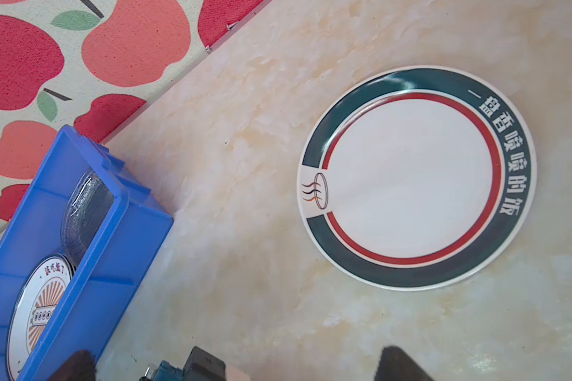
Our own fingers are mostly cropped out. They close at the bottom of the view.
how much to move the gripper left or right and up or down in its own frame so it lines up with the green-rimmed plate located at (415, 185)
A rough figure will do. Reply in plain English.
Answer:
The sideways and vertical offset from the gripper's axis to the green-rimmed plate located at (415, 185) is 15 centimeters to the right and 6 centimeters down.
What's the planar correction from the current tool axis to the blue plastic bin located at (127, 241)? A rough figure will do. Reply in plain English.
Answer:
The in-plane displacement from the gripper axis to the blue plastic bin located at (127, 241) amounts to 13 centimeters to the left and 18 centimeters down.
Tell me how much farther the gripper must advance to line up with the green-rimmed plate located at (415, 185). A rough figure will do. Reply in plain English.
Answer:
The remaining forward travel before the fingers are even with the green-rimmed plate located at (415, 185) is 19 centimeters.
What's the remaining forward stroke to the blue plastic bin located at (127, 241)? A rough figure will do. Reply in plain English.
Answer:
Moving straight along its axis, the tool tip reaches the level of the blue plastic bin located at (127, 241) after 28 centimeters.
